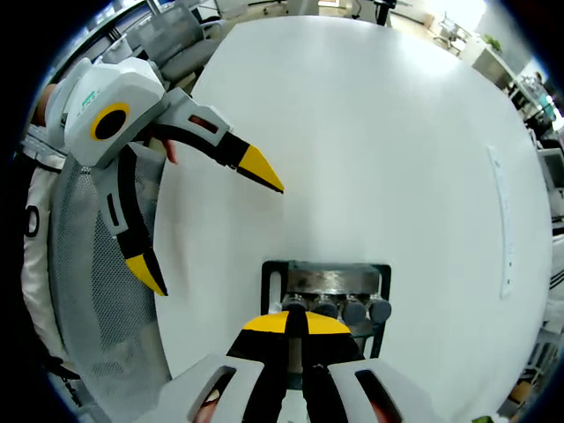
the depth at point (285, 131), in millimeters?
217 mm
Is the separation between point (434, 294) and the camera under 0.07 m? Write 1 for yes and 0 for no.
0
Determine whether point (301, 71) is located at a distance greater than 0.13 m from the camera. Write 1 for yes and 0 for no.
1
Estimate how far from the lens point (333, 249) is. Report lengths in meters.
0.194 m
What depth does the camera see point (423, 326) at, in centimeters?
17.2 cm
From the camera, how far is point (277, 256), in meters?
0.197 m
